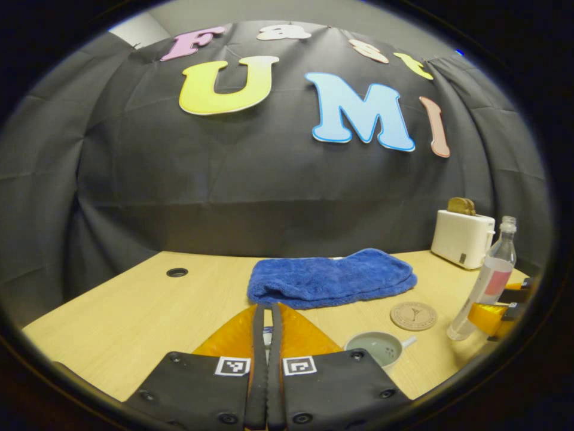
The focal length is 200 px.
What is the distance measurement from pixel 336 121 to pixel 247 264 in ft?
1.803

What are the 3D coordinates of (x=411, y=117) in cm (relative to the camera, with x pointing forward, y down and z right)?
(52.0, -41.6, 48.3)

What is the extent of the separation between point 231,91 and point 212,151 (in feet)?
0.810

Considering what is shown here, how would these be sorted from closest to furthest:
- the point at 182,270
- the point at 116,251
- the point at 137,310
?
the point at 137,310, the point at 182,270, the point at 116,251

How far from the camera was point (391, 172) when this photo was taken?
1.795 ft

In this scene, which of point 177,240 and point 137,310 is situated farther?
point 177,240

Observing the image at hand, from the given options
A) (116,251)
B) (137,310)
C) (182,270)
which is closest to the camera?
(137,310)

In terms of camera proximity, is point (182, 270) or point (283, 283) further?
point (182, 270)

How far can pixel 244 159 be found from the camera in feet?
1.698

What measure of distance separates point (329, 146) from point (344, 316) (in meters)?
0.493

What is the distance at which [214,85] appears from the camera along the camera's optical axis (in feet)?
1.539

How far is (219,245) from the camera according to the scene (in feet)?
1.820

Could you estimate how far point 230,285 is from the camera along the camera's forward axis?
37.3cm

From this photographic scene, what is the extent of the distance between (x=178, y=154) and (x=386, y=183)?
0.662 meters

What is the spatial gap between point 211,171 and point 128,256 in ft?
1.646

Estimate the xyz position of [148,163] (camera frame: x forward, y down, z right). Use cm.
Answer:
(49.1, -20.3, -45.0)

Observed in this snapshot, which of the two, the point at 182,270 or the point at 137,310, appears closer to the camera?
the point at 137,310

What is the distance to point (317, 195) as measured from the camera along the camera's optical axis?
54.5 cm

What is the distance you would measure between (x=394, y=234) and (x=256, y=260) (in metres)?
0.465

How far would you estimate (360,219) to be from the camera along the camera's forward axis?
56.6 cm

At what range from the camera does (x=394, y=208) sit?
0.567 meters

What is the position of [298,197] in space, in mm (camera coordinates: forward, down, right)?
(543, -57, 32)

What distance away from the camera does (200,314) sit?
0.831 ft
